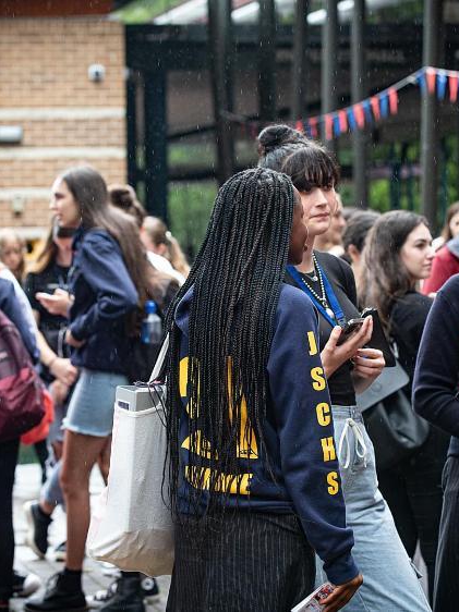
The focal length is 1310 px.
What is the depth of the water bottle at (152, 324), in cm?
670.7
